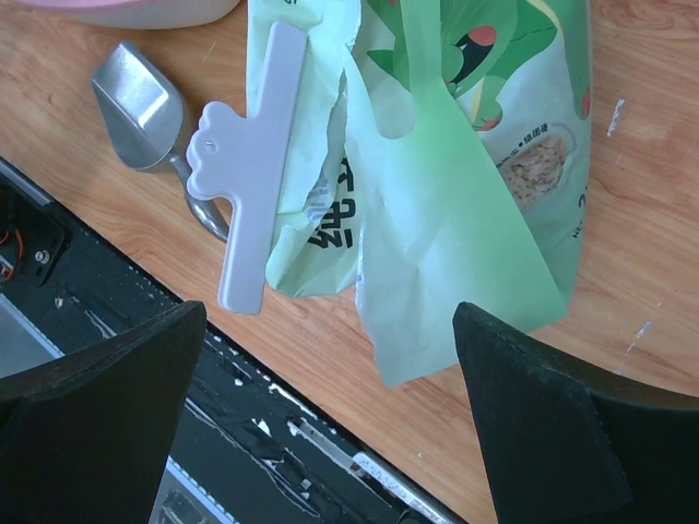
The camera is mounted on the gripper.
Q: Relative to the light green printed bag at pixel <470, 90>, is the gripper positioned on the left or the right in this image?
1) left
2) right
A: 1
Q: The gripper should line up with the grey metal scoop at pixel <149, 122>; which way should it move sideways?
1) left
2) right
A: 1
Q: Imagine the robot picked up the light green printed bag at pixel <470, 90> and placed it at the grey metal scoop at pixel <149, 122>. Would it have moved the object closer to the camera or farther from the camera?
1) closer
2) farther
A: 2
